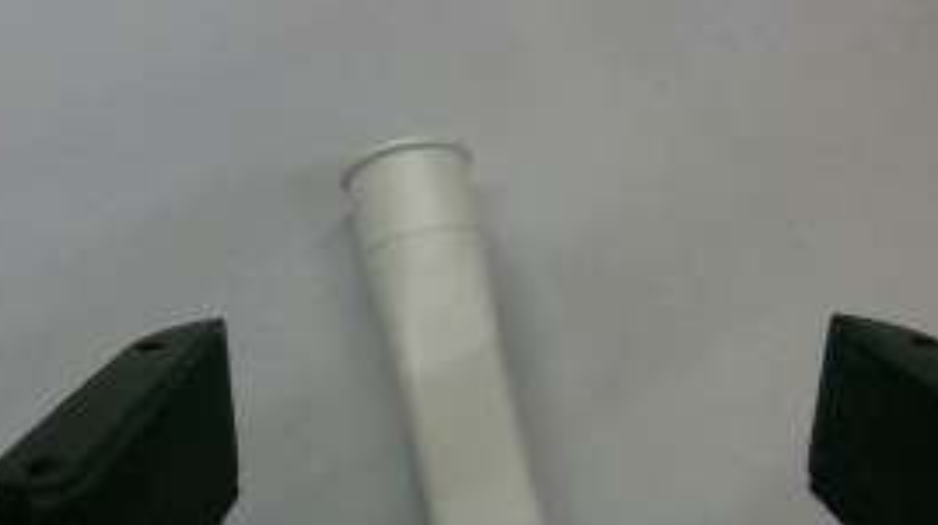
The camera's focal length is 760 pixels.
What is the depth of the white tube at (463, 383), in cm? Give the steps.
Real size ≈ 1.9 cm
Edges: (403, 396), (505, 375)
Size in the image = √((505 - 403)² + (396 - 375)²) = 104 px
Depth = focal length × real size / size in the image = 760 × 1.9 / 104 = 13.9 cm
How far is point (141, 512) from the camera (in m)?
0.073
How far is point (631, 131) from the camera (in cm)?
17.7
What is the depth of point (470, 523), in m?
0.131
